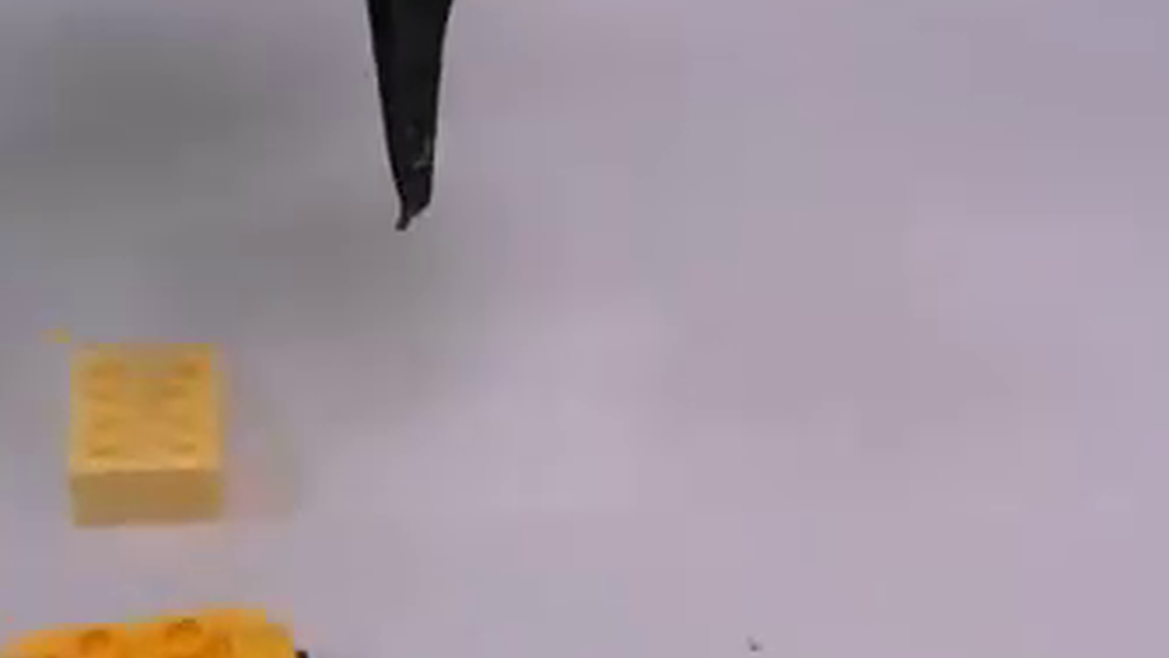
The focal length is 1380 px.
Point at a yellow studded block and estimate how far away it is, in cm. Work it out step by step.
Position in the image: (148, 400)
Edges: (145, 348), (145, 519)
Size in pixels = 519 - 348 = 171 px
True size ≈ 3.9 cm
Distance from the camera = focal length × true size / size in pixels = 1380 × 3.9 / 171 = 31.5 cm
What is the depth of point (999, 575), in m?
0.330
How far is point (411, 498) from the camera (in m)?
0.319
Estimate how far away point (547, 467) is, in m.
0.331
